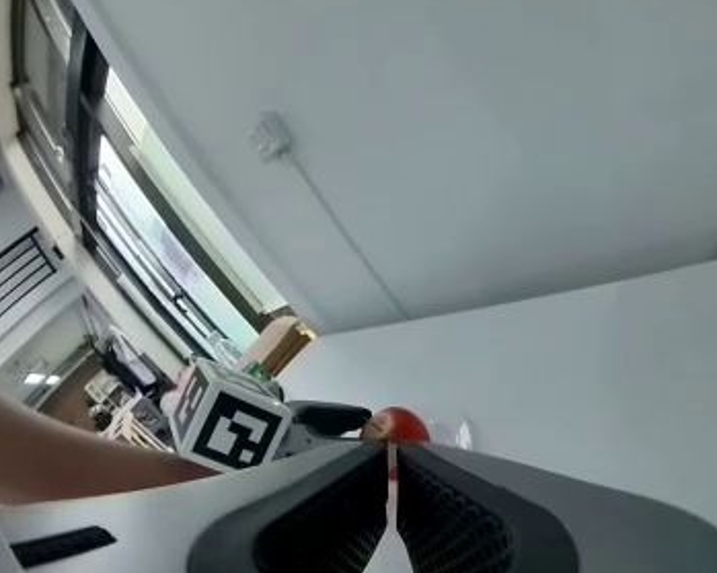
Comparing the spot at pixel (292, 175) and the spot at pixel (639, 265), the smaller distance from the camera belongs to the spot at pixel (639, 265).
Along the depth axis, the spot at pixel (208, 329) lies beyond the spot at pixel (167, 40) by 1.57 m.
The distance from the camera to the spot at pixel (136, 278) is 2.47 m.
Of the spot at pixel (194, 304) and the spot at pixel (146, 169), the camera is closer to the spot at pixel (146, 169).
